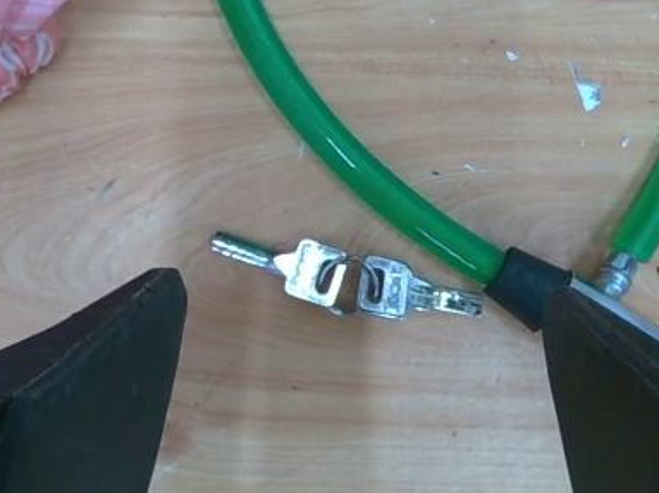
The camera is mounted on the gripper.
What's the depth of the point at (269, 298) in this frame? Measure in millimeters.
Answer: Estimated at 229 mm.
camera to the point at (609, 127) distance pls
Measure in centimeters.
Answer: 24.0 cm, roughly.
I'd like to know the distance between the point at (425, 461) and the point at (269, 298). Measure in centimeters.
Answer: ~7.0 cm
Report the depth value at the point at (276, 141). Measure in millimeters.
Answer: Its depth is about 230 mm.
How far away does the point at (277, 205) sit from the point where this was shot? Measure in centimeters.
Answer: 23.0 cm.
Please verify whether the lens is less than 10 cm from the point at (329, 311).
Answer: No.
